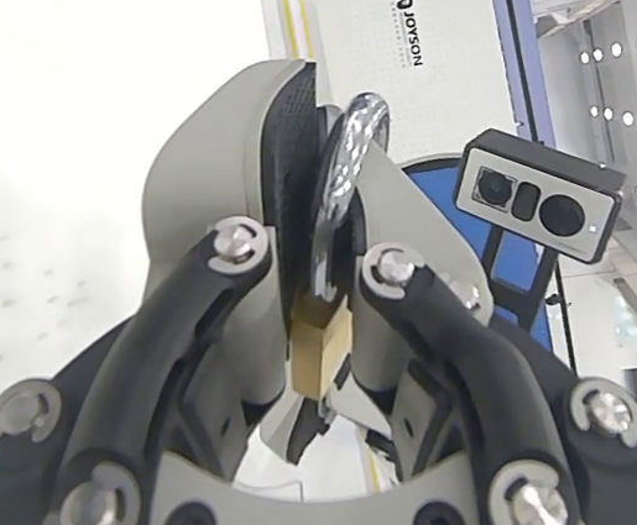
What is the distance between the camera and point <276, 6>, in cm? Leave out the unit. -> 287.0
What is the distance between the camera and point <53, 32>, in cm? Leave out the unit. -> 31.5
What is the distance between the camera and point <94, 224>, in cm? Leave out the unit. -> 35.3
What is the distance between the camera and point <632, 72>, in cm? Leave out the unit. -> 676.4
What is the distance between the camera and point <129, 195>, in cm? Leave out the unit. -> 38.8
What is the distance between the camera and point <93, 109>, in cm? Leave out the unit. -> 35.0
